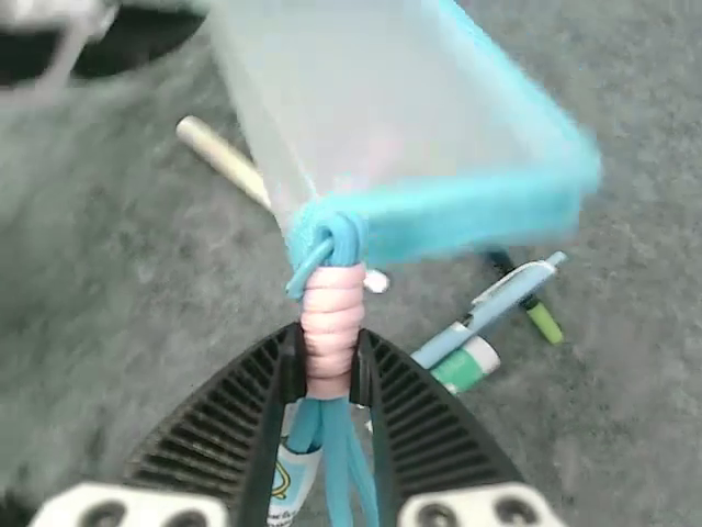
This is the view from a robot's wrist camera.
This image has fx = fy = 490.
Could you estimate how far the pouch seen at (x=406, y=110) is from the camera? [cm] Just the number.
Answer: 21.0
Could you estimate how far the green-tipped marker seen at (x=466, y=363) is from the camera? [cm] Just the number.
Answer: 27.7
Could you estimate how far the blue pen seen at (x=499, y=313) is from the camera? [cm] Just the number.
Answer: 28.2
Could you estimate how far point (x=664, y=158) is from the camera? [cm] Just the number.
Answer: 32.3
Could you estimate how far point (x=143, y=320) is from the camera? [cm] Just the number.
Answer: 26.7
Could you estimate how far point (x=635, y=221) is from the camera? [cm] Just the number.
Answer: 31.5
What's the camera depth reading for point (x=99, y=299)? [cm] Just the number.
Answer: 26.5
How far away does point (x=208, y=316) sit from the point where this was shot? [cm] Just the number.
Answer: 27.2
